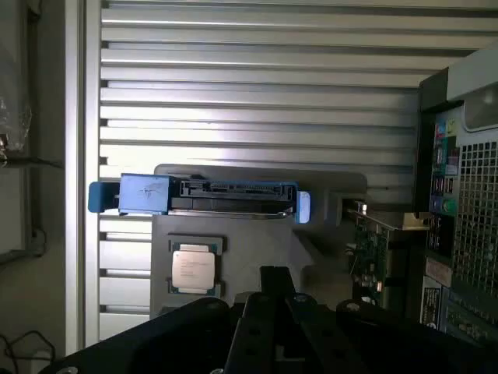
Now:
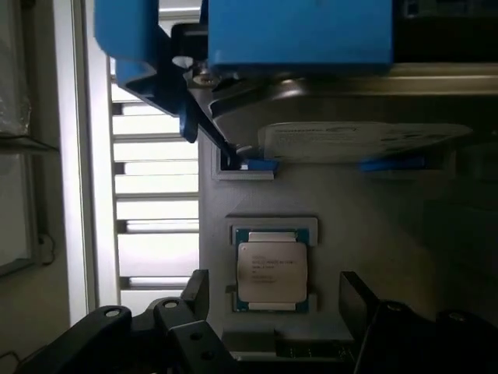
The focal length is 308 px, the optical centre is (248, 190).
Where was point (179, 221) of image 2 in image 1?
[142, 234]
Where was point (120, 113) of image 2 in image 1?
[105, 164]
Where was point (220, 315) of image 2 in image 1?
[162, 295]
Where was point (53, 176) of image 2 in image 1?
[48, 176]
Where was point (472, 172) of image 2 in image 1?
[320, 214]
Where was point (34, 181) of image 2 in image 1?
[31, 180]
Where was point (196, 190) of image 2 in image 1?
[151, 216]
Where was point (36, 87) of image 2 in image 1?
[37, 95]
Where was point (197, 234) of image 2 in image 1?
[150, 244]
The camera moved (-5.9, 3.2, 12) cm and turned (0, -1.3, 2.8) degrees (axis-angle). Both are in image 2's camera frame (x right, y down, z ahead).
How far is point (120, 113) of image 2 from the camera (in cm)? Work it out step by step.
Match in image 1: (105, 164)
Lens distortion: small
With the camera's turn undone = (105, 164) rotated by (0, 1.3, -2.8) degrees = (112, 171)
Disparity in y = 171 - 113 = 58 px
Pixels from centre = 171 - 190 = -19 px
Depth = (focal length * move down - pixels from centre * move ahead) / disparity = (308 * 3.2 - (-19) * 12) / 58 = (985.6 - (-228)) / 58 = 1213.6 / 58 = 20.9 cm
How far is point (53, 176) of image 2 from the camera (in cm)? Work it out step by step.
Match in image 1: (48, 176)
Lens distortion: small
With the camera's turn undone = (48, 176) rotated by (0, 1.3, -2.8) degrees = (57, 186)
Disparity in y = 186 - 176 = 10 px
Pixels from centre = 186 - 190 = -4 px
Depth = (focal length * move down - pixels from centre * move ahead) / disparity = (308 * 3.2 - (-4) * 12) / 10 = (985.6 - (-48)) / 10 = 1033.6 / 10 = 103.4 cm
